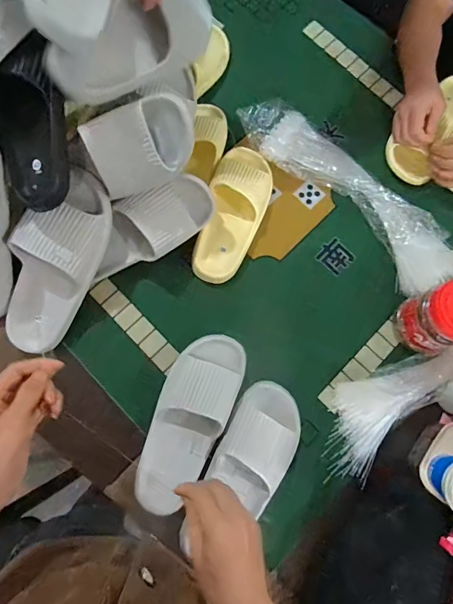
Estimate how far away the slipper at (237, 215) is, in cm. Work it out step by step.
Edge pixels: (254, 151), (206, 282)
Real size across the view ~ 24.0 cm
Size in the image = sqrt((254 - 206)**2 + (282 - 151)**2) = 140 px
Focal length ~ 400 px
Depth = focal length * real size / size in the image = 400 * 24.0 / 140 = 68.6 cm
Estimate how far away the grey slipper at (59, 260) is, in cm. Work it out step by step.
Edge pixels: (93, 176), (11, 343)
Real size across the view ~ 27.6 cm
Size in the image = sqrt((93 - 11)**2 + (343 - 176)**2) = 186 px
Depth = focal length * real size / size in the image = 400 * 27.6 / 186 = 59.4 cm
